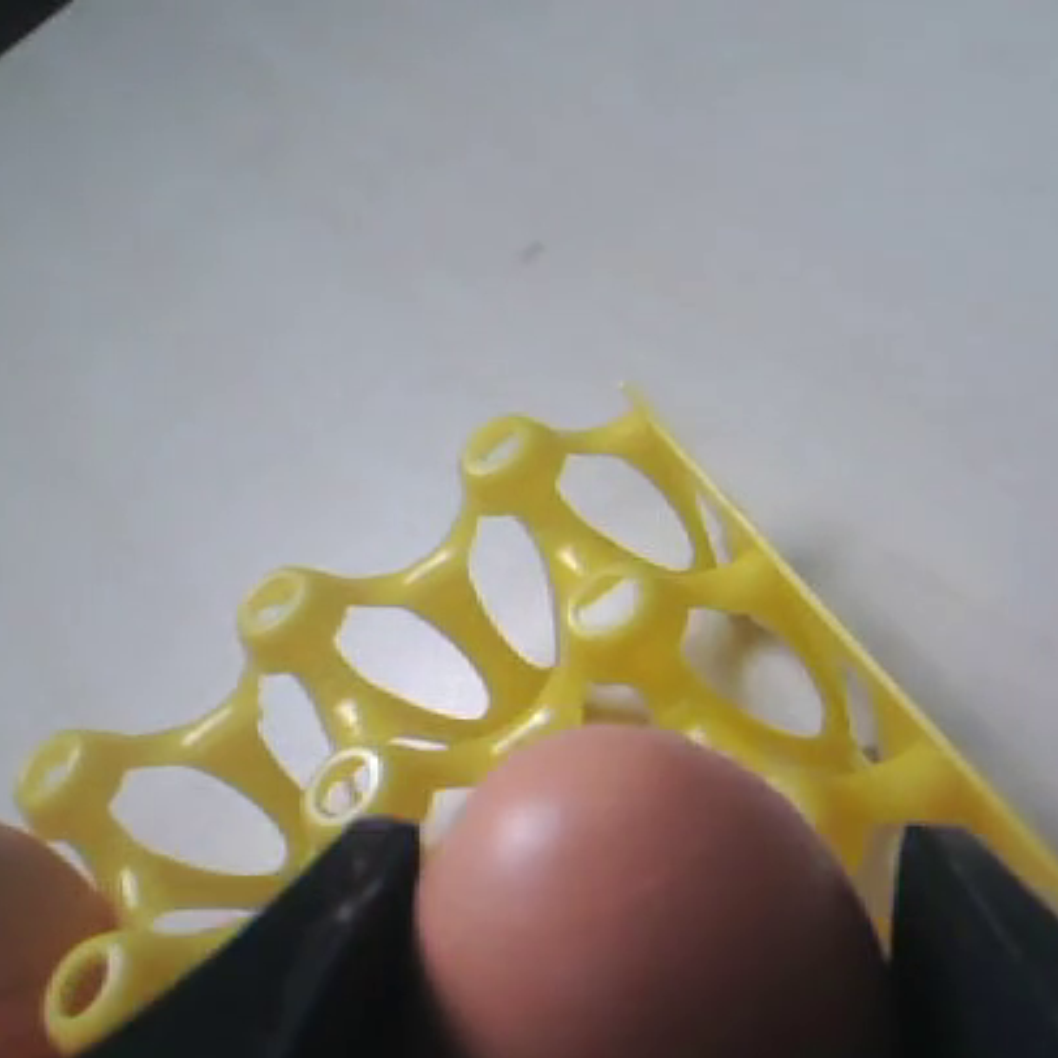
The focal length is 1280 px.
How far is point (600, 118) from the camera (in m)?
0.366
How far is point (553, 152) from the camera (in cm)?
36.6
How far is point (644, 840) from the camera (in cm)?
10.1
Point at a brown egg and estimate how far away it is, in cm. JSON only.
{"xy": [655, 1043], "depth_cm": 9.4}
